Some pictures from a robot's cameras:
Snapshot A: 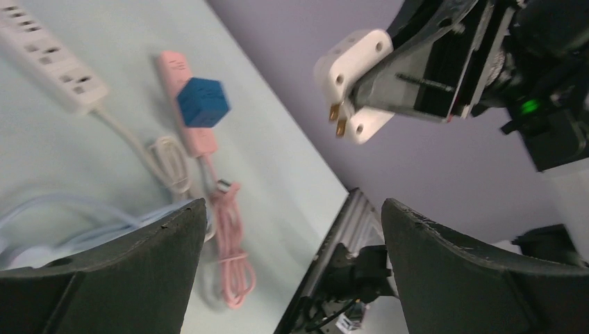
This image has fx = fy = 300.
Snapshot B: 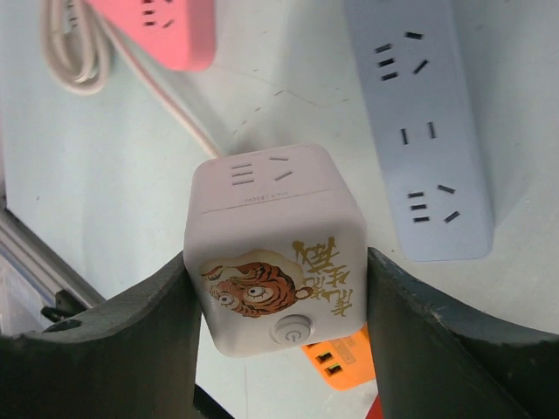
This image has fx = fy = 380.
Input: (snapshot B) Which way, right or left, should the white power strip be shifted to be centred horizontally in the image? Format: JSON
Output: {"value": "left"}
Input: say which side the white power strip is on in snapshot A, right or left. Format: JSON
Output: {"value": "left"}
